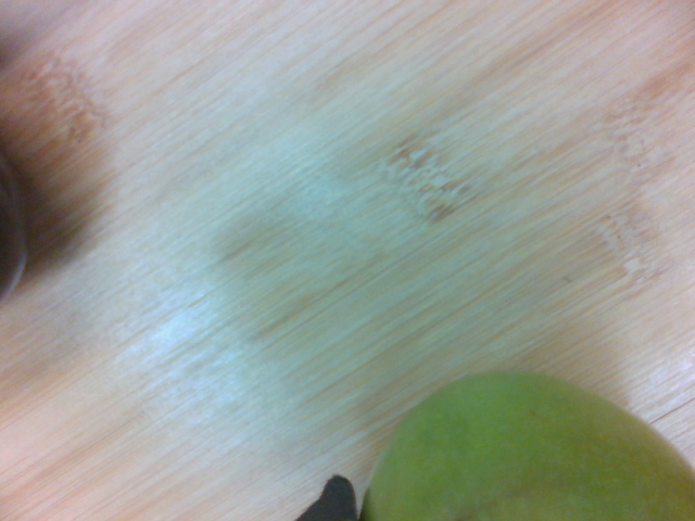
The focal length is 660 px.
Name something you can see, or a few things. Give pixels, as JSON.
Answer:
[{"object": "apple", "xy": [532, 456]}]

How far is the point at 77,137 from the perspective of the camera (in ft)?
0.459

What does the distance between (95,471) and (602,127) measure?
134 millimetres

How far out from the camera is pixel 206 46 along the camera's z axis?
0.138 m

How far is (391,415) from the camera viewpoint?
0.486ft

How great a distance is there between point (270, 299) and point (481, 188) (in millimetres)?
52

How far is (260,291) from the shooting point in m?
0.145

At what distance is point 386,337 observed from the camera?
146 mm

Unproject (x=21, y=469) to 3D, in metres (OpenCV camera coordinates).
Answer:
(-0.074, 0.049, 0.150)

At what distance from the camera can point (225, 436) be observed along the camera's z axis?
0.488 feet

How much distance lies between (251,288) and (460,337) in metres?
0.048

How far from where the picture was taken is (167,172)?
0.463 feet

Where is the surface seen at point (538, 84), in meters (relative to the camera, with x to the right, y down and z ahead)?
(0.040, -0.036, 0.139)

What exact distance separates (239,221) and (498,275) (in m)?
0.058

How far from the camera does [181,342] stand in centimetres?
14.6
